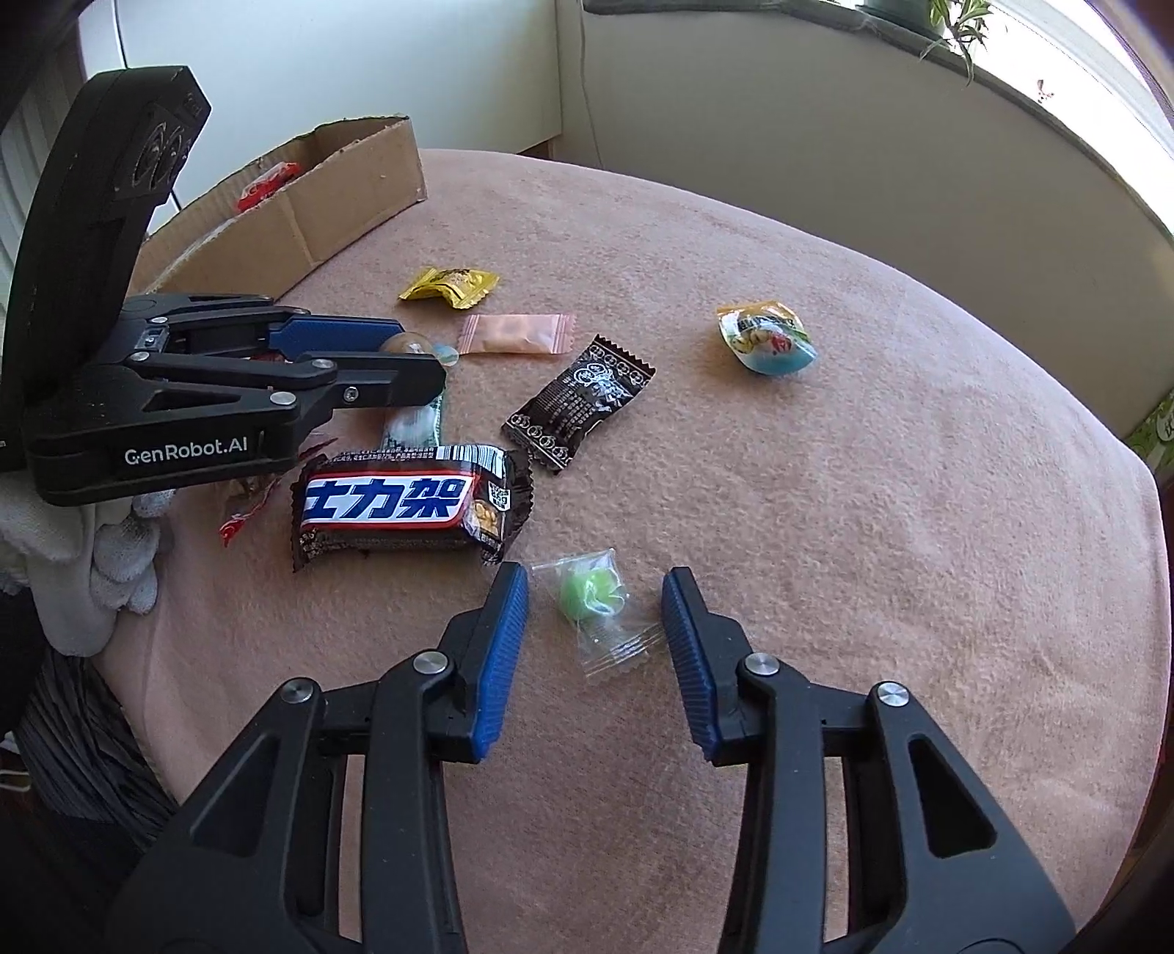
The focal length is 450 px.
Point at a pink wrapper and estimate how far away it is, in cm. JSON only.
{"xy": [486, 332], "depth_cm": 17.7}
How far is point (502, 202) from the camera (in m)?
0.24
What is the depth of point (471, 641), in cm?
8.3
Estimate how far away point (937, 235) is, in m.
0.42
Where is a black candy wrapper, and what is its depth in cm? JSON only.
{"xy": [605, 376], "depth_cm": 15.9}
